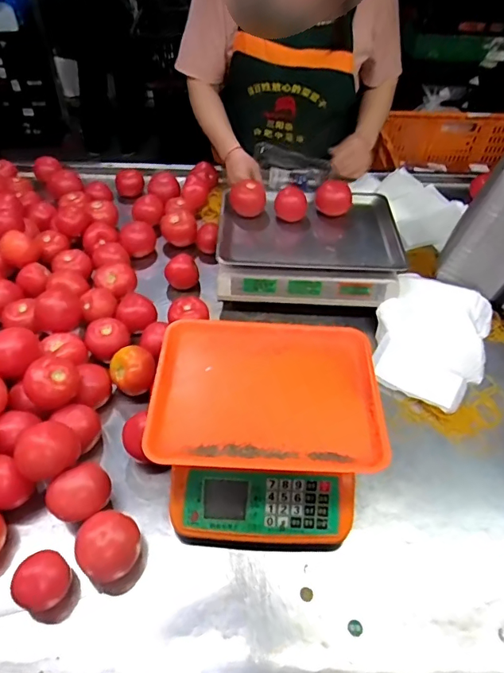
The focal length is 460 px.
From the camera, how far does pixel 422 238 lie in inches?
42.19

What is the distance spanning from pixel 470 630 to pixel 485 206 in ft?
2.08

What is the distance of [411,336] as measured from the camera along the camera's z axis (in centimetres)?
81.4

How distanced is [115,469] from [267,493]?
240mm

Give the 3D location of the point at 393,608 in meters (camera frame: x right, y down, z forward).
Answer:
(0.172, 0.330, 0.560)

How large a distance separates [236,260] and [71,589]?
22.03 inches

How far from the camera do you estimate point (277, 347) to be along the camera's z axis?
68.4 cm

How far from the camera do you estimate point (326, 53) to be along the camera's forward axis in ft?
3.37

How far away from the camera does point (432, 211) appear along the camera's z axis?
114.9cm

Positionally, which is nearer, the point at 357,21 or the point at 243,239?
the point at 243,239

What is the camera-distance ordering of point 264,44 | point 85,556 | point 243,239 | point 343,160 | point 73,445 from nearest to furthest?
point 85,556
point 73,445
point 243,239
point 264,44
point 343,160

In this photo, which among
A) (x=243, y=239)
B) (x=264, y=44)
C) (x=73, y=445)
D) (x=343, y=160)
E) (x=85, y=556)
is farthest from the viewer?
(x=343, y=160)

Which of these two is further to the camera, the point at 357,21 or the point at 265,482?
the point at 357,21

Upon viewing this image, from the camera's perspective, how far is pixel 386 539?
24.67 inches

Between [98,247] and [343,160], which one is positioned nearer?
[98,247]

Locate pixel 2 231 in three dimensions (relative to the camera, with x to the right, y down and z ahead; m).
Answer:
(-0.487, -0.206, 0.900)

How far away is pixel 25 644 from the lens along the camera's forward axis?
20.78 inches

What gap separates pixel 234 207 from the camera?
928mm

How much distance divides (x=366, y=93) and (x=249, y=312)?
736 millimetres

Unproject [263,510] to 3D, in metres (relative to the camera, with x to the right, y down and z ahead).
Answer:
(0.015, 0.220, 0.585)

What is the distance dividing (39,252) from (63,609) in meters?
0.65

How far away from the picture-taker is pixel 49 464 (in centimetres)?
57.8

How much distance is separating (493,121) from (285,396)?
5.514ft
